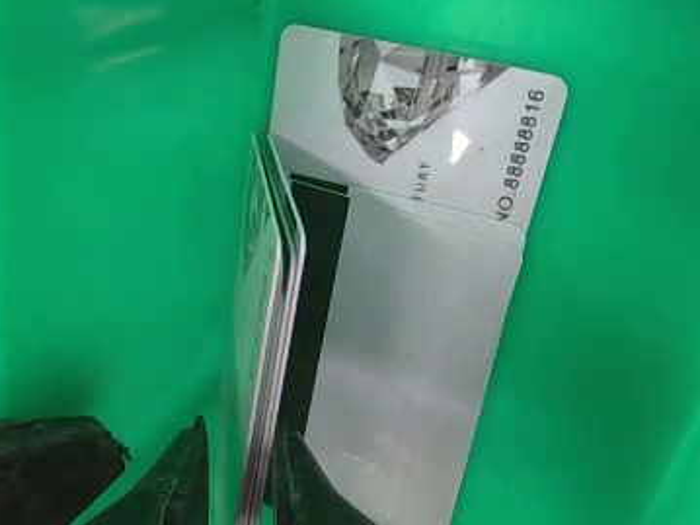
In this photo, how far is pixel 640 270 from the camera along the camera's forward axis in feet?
0.49

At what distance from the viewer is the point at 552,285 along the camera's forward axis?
155mm

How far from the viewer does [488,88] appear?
0.15 metres

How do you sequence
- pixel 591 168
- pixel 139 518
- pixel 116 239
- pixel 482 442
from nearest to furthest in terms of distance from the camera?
pixel 139 518 < pixel 116 239 < pixel 591 168 < pixel 482 442

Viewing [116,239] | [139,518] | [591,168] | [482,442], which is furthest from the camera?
[482,442]

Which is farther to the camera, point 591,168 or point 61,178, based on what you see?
point 591,168

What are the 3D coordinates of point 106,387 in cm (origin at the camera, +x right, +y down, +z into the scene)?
(-4.2, 2.1, 12.6)

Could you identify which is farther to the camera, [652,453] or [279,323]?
[652,453]

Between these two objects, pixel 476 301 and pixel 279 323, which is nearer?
pixel 279 323

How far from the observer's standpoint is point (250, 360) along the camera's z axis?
0.14 m

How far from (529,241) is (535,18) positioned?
40mm

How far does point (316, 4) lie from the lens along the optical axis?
0.15 metres

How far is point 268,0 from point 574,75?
2.24 inches

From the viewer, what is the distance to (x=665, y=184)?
0.467 feet

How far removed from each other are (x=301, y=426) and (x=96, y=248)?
8.6cm

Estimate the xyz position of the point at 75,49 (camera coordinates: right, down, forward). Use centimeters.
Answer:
(-3.6, -2.8, 10.0)

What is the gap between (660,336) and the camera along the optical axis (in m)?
0.15

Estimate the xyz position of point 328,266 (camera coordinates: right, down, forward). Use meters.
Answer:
(-0.005, 0.001, 0.168)

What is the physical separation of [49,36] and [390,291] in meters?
0.09

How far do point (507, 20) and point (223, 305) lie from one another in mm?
78

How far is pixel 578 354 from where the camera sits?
0.16 metres

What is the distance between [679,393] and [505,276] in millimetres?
40

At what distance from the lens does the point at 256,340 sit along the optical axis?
13.5cm
